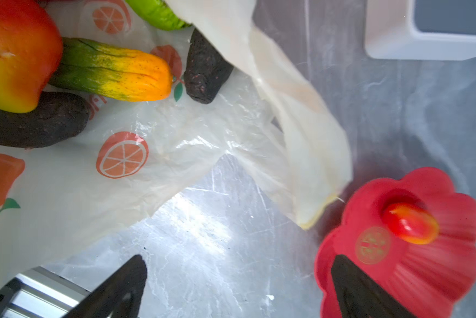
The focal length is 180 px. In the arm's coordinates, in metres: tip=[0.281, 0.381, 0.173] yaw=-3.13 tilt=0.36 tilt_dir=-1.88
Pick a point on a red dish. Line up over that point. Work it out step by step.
Red dish: at (440, 284)
Where the gripper would land: (225, 183)
Offset right in the image ≈ 0.325 m
Offset up in the image ≈ -0.151 m
Image right, in the arm's axes = (cos(yaw), sin(yaw)) = (cos(-3.13), sin(-3.13)) = (-1.000, -0.012)
Image up, in the arm's axes = (-sin(yaw), cos(yaw)) = (0.012, -1.000)
Move = offset right × image right + offset up × image up = 0.325 × (-1.000, -0.012) + (-0.151) × (0.012, -1.000) = (-0.327, 0.147) m
New position = tip + move = (0.281, 0.381) + (-0.327, 0.147) = (-0.046, 0.528) m
Length of the move = √((-0.327)² + 0.147²) = 0.359 m
Lined up before the move (within 0.02 m)? 0.359 ≥ 0.02, so no
